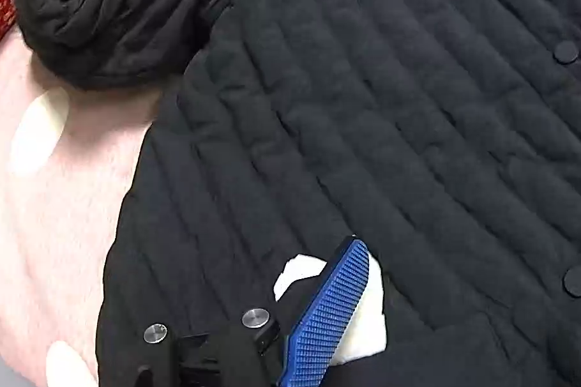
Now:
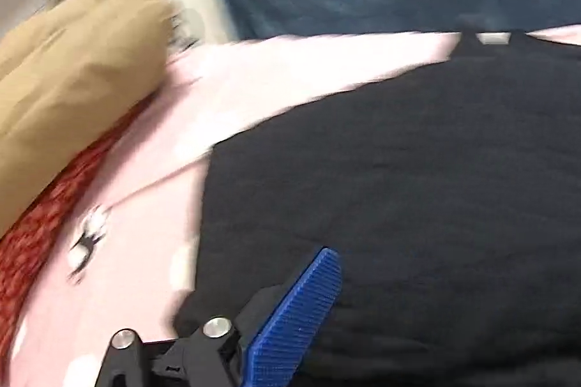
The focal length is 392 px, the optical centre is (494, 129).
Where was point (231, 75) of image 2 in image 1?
out of view
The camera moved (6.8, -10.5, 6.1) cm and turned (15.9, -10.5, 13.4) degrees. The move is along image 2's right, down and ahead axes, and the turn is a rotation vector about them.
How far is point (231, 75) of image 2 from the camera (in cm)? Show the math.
Same point in image 1: out of view, so can't triangulate
Estimated depth ~ 43.9 cm
